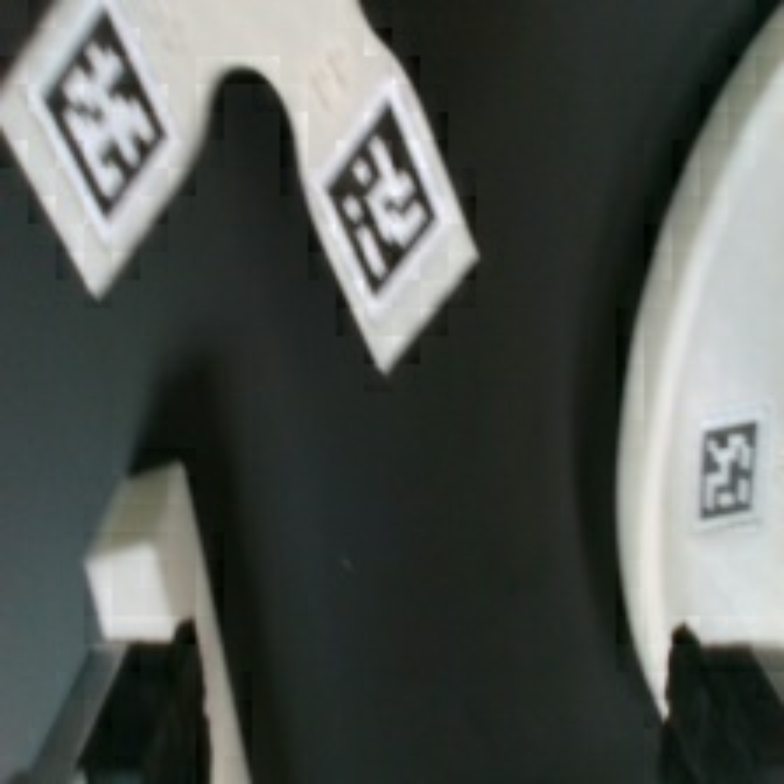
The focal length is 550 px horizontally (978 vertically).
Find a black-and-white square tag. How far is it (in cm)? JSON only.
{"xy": [103, 120], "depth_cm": 12.6}
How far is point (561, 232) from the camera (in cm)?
18.0
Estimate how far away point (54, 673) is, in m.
0.20
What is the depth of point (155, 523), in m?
0.17
